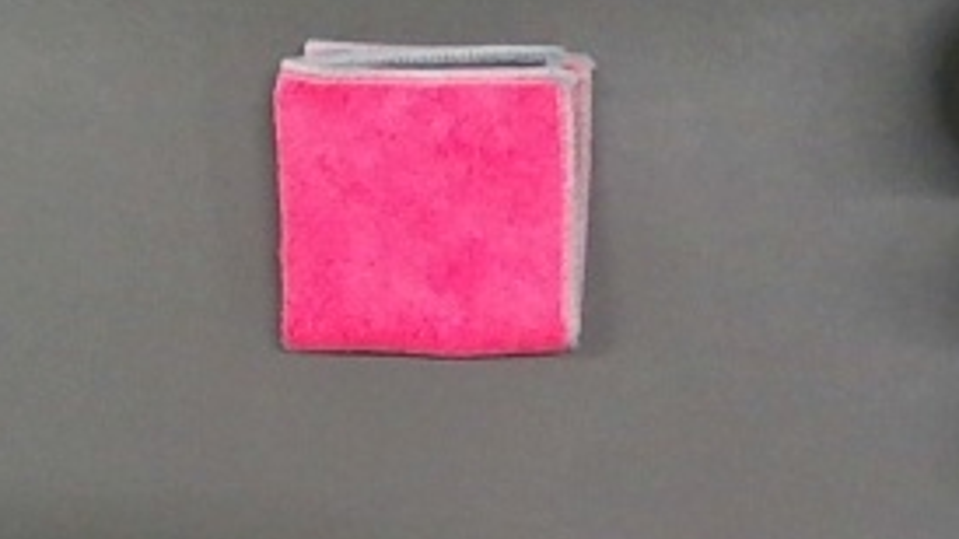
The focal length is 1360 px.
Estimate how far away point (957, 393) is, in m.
0.562
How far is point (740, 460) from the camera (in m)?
0.566
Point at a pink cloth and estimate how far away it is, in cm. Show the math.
Location: (428, 162)
Edge pixels: (426, 355), (433, 50)
Size in pixels = √((433 − 426)² + (355 − 50)²) = 305 px
True size ≈ 12.1 cm
Distance from the camera = focal length × true size ÷ size in pixels = 1360 × 12.1 ÷ 305 = 54.0 cm
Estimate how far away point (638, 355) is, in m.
0.561
